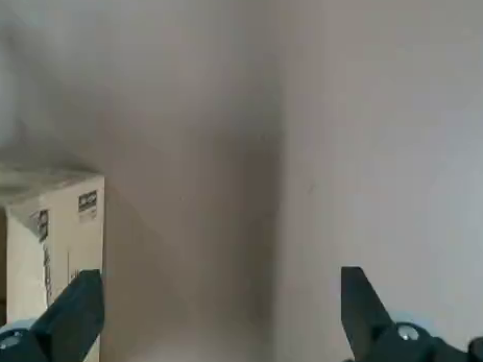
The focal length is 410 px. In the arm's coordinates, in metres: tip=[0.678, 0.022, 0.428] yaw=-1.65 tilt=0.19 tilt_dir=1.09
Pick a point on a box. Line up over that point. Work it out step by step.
Box: at (6, 232)
Spot straight below the gripper: (293, 154)
Error right in the picture: about -0.304 m
Error up in the picture: about -0.071 m
Picture right, in the arm's axes = (cos(yaw), sin(yaw)) = (cos(-1.65), sin(-1.65)) = (-0.079, -0.997)
Picture up, in the arm's axes = (-sin(yaw), cos(yaw)) = (0.997, -0.079)
Move = error right * picture right + error up * picture up = -0.304 * (-0.079, -0.997) + (-0.071) * (0.997, -0.079) = (-0.047, 0.309) m
Target = tip + move = (0.678, 0.022) + (-0.047, 0.309) = (0.631, 0.331) m
Distance to move = sqrt((-0.047)^2 + 0.309^2) = 0.313 m
Lined up before moving (within 0.02 m)? 0.313 >= 0.02, so no
